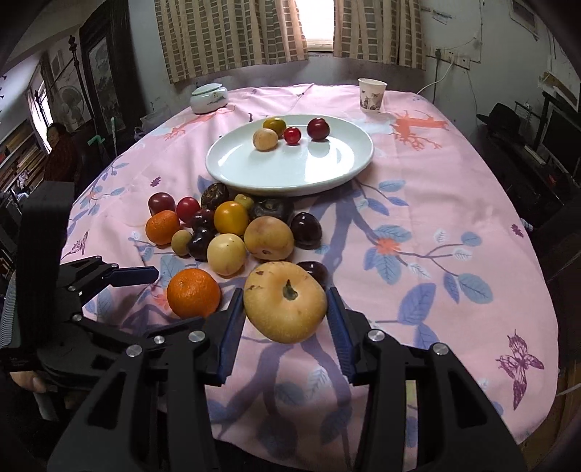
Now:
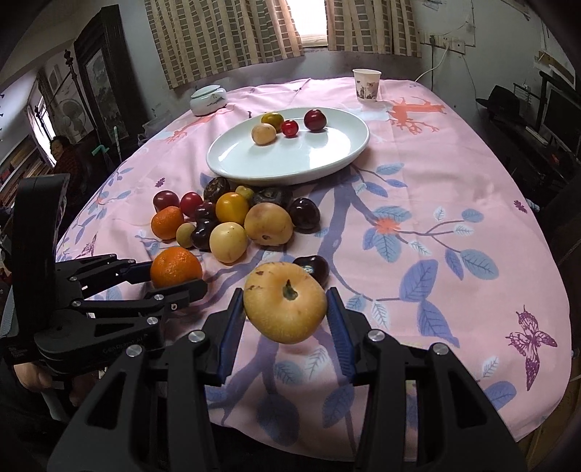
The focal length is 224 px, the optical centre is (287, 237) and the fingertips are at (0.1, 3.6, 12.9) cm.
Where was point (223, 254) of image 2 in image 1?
[221, 267]
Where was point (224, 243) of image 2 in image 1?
[223, 256]
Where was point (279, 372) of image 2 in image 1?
[279, 393]
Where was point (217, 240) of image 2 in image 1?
[216, 252]
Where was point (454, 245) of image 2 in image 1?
[452, 268]
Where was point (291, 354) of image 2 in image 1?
[291, 375]
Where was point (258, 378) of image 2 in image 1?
[258, 398]
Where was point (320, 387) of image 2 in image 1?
[319, 407]
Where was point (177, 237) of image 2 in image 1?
[172, 244]
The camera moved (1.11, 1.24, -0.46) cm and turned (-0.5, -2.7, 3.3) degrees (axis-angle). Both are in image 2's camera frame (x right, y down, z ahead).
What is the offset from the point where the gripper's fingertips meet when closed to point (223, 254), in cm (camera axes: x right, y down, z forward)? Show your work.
Same point in image 1: (221, 267)
Lens distortion: small
Corrected for the turn = (221, 267) rotated by (0.5, 2.7, -3.3) degrees = (234, 268)
Shift in y = 268 - 254 = 14 px
Pixels from centre = 268 - 237 = 31 px
Depth = (focal length · move down - pixels from centre · move ahead) / shift = (224 · 1.24 - 31 · (-0.46)) / 14 = (277.76 - (-14.26)) / 14 = 292.02 / 14 = 20.9 cm
Right of the camera ≈ -6.2 cm
Down from the camera ≈ 1.7 cm
Offset = (right, down, depth) - fingertips = (-6.2, 1.7, 20.9) - (0.1, 3.6, 12.9) = (-6.3, -1.9, 8.0) cm
Would the fingertips close on that exact spot? no
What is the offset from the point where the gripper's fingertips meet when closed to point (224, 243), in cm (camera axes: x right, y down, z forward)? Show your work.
Same point in image 1: (223, 256)
Lens distortion: small
Corrected for the turn = (223, 256) rotated by (0.5, 2.7, -3.3) degrees = (235, 257)
Shift in y = 257 - 243 = 14 px
Pixels from centre = 257 - 237 = 20 px
Depth = (focal length · move down - pixels from centre · move ahead) / shift = (224 · 1.24 - 20 · (-0.46)) / 14 = (277.76 - (-9.2)) / 14 = 286.96 / 14 = 20.5 cm
Right of the camera ≈ -6.0 cm
Down from the camera ≈ 0.6 cm
Offset = (right, down, depth) - fingertips = (-6.0, 0.6, 20.5) - (0.1, 3.6, 12.9) = (-6.1, -3.0, 7.6) cm
Would the fingertips close on that exact spot? no
